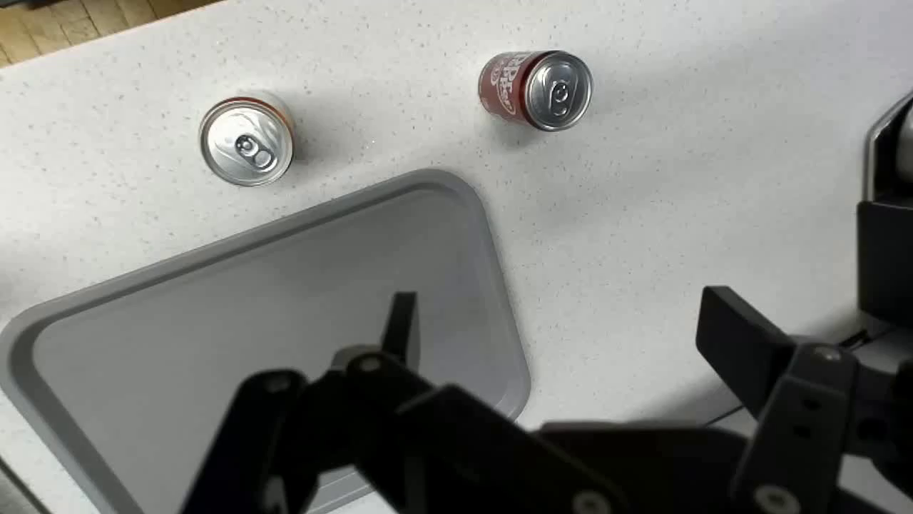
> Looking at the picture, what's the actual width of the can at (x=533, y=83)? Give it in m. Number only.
0.052
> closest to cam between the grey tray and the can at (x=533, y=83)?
can
